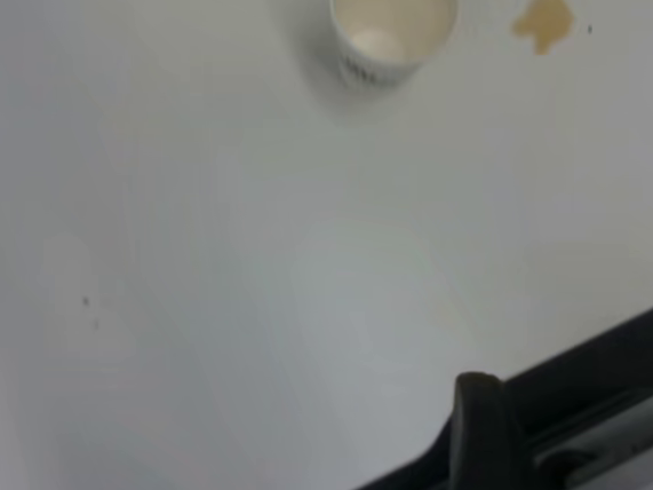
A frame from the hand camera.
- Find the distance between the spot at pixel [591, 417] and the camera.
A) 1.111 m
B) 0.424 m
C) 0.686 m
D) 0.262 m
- A
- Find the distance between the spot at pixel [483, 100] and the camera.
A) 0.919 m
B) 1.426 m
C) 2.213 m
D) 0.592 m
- D
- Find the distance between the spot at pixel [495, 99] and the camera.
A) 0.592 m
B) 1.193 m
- A
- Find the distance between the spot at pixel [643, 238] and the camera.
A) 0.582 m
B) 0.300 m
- A
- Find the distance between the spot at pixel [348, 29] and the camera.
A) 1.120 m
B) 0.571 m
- B
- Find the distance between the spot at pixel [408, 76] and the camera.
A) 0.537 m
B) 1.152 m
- A
